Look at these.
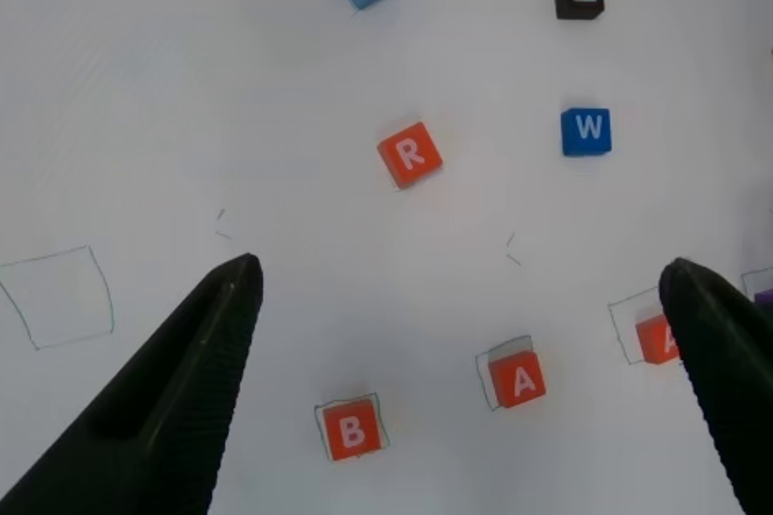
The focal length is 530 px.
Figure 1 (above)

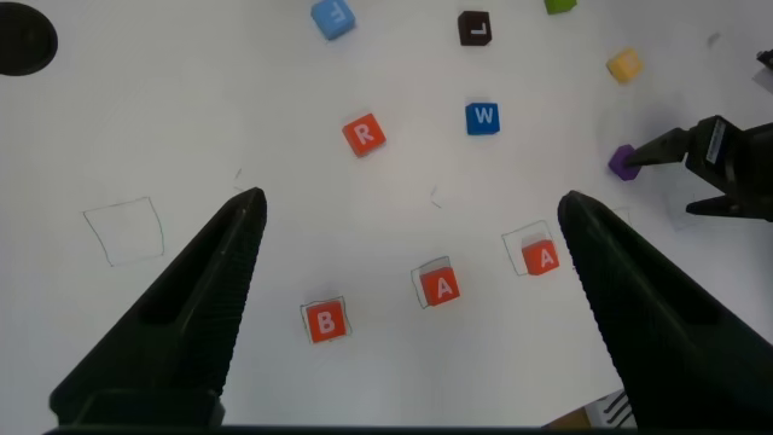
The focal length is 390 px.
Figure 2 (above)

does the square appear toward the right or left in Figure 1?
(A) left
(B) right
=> (A) left
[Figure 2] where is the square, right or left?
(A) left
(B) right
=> (A) left
